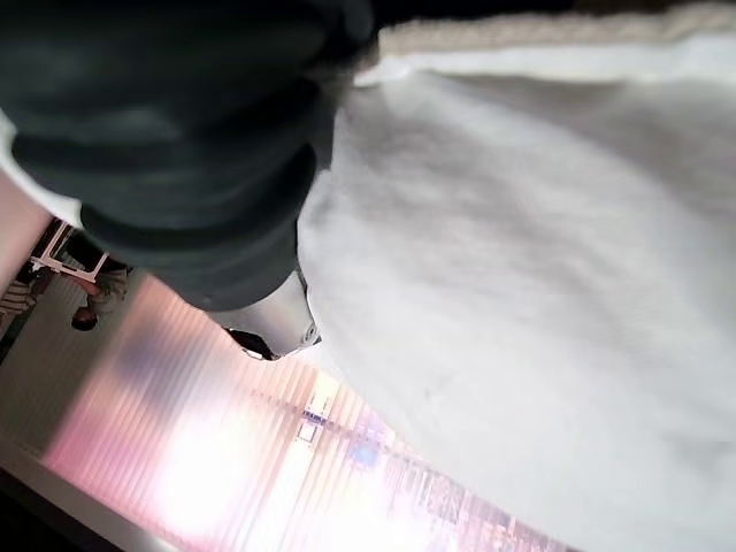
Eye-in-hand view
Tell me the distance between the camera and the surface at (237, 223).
About 0.08 m
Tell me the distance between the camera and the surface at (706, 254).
About 0.06 m
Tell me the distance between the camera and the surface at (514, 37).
About 0.07 m
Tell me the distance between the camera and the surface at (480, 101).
About 0.07 m
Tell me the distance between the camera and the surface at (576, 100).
About 0.07 m
